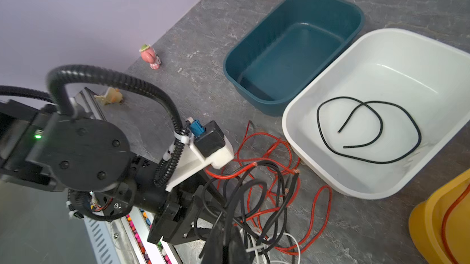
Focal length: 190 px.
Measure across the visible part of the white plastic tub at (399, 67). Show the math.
Actual span ≈ 25.0 cm
Edge pixels: (317, 173), (446, 45)
Span in the image = √((446 - 317)² + (173 - 45)²) = 182 px
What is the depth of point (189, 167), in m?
0.230
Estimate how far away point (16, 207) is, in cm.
47.6
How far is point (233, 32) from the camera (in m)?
0.505
